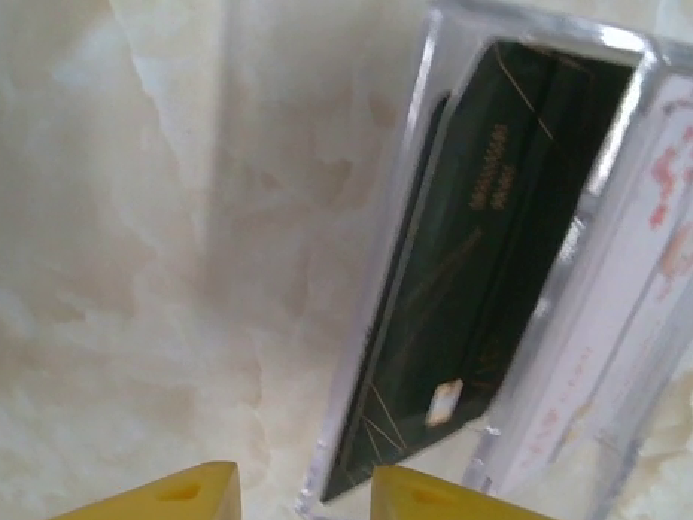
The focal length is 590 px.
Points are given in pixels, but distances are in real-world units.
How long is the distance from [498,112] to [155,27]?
0.323ft

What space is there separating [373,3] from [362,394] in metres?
0.09

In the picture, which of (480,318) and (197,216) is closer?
(480,318)

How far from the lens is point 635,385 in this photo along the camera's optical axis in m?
0.17

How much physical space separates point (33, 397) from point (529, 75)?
196 millimetres

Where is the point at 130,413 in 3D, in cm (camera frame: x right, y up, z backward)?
(-7.6, -5.4, -19.9)

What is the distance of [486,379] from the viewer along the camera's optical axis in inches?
5.47

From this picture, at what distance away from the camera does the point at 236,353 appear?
0.18 m

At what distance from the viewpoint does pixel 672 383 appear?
16.8 centimetres

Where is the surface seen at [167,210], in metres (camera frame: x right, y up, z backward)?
(-0.052, 0.014, -0.169)

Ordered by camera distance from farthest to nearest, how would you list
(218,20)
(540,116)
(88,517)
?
(218,20) > (540,116) > (88,517)

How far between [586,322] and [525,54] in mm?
53

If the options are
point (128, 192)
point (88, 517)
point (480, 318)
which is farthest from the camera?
point (128, 192)

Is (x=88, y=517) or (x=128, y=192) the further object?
(x=128, y=192)

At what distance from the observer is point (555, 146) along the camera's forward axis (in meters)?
0.11

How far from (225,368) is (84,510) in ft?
0.38

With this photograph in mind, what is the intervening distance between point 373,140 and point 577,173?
0.178ft

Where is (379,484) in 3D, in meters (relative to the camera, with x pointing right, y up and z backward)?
(0.005, -0.033, -0.084)

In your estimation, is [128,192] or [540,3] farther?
[128,192]

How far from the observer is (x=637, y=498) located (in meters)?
0.18

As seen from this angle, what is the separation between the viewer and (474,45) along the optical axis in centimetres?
8.6

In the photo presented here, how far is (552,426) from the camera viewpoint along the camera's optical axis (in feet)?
0.43

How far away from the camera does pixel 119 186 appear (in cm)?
16.8
